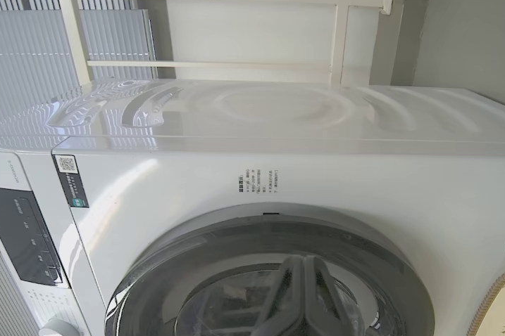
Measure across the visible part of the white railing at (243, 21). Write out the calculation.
Actual span ≈ 76.6 cm
Edge pixels: (63, 21), (346, 21)
Span in pixels = 346 - 63 = 283 px
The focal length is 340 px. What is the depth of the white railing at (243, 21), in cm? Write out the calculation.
Depth = focal length * actual span / span in pixels = 340 * 76.6 / 283 = 92.0 cm
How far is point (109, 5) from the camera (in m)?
0.934
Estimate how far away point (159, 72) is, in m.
1.044
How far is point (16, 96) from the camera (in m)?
1.003
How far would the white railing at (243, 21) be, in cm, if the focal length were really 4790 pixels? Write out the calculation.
Depth = focal length * actual span / span in pixels = 4790 * 76.6 / 283 = 1296.5 cm
